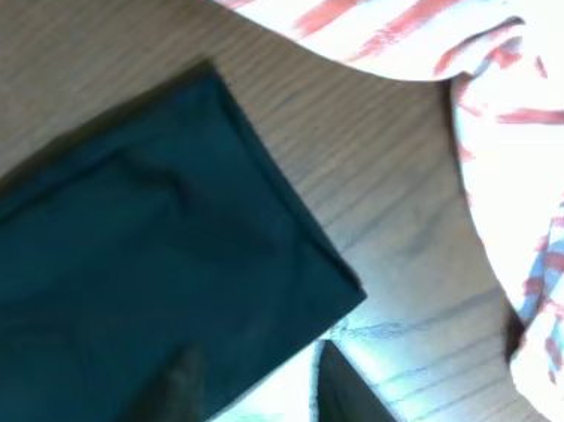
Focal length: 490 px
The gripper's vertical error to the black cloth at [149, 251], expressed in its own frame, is 3.4 cm down.
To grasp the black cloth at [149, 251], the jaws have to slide left.
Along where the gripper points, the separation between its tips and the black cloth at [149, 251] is 10.8 cm.
